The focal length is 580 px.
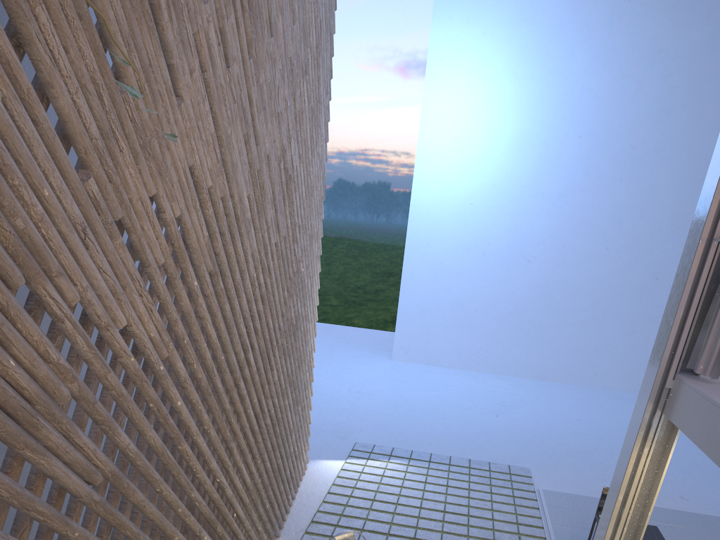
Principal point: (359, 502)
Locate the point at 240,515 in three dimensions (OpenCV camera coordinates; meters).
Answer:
(-0.51, 0.06, 2.47)

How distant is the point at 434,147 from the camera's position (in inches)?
293

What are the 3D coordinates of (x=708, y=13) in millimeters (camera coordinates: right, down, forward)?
(3886, -5462, 6454)

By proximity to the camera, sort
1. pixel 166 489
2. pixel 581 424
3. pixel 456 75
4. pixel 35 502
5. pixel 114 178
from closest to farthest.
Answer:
pixel 35 502, pixel 114 178, pixel 166 489, pixel 581 424, pixel 456 75

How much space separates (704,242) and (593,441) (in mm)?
4129

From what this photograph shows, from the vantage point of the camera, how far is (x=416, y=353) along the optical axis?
8571mm

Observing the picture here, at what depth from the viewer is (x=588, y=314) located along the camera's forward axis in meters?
7.94

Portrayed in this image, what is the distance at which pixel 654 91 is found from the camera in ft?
22.4

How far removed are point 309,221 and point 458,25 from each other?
5.57m

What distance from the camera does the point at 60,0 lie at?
873mm

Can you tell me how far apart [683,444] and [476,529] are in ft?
11.8

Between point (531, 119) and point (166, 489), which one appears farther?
point (531, 119)

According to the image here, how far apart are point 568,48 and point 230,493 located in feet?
24.9

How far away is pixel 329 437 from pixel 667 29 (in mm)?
6206

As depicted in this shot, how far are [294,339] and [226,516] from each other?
60.6 inches

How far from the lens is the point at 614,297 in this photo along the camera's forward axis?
7.80 m

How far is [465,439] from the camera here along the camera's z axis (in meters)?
5.70

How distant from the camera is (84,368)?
3.27 meters

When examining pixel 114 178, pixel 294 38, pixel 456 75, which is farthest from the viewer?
pixel 456 75

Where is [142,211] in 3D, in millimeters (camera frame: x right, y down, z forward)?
(-456, -610, 1212)

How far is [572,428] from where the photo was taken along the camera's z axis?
6370 millimetres

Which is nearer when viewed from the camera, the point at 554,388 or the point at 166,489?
the point at 166,489

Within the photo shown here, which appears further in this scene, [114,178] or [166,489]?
[166,489]
